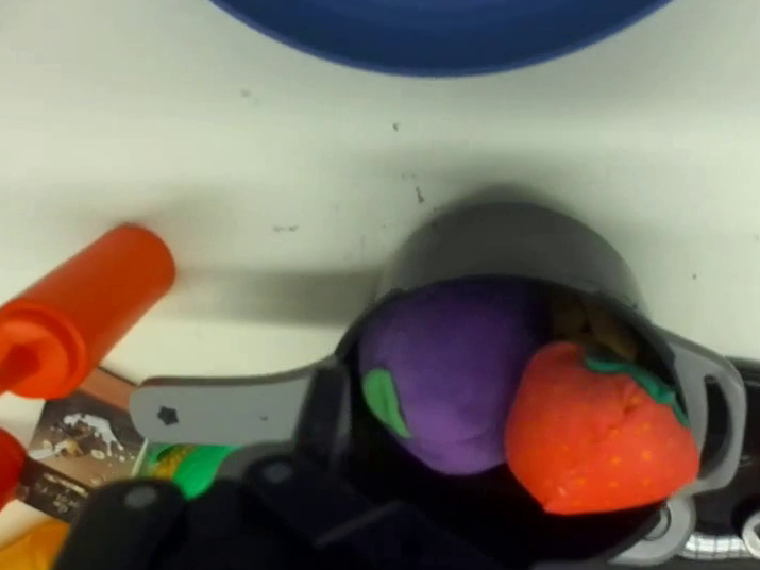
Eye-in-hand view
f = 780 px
Query: gripper aperture needed for the orange plushie at (601, 451)? In mm, please. Roughly is fine.
Result: approx. 51 mm
Query: Depth of the orange plushie at (601, 451) from the viewer? In mm, please. Roughly is fine.
Result: approx. 211 mm
